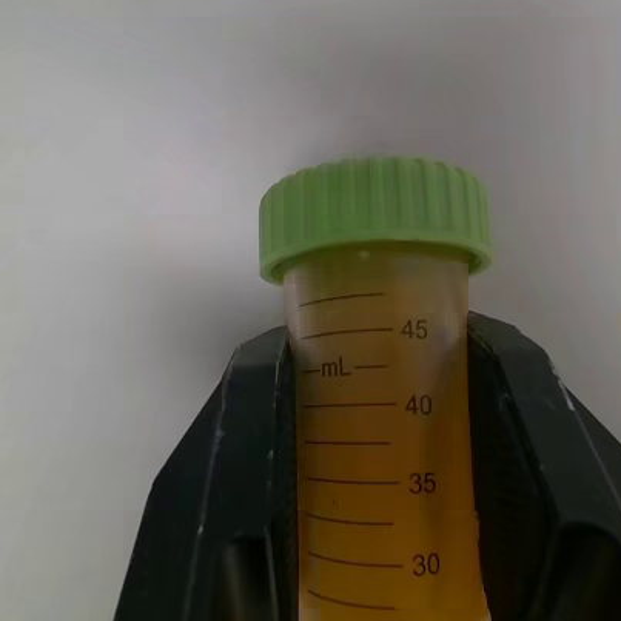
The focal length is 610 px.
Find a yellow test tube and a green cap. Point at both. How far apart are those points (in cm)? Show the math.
Yellow test tube: pixel (373, 242), depth ≈ 8.2 cm
Green cap: pixel (373, 199), depth ≈ 8.1 cm
Difference in the image plane ≈ 0.6 cm
Depth difference = 8.2 − 8.1 = 0.1 cm
Total distance = √(difference in the image plane² + depth difference²) = √(0.6² + 0.1²) = 0.6 cm
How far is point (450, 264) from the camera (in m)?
0.086
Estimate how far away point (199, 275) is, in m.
0.109
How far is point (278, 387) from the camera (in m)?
0.076
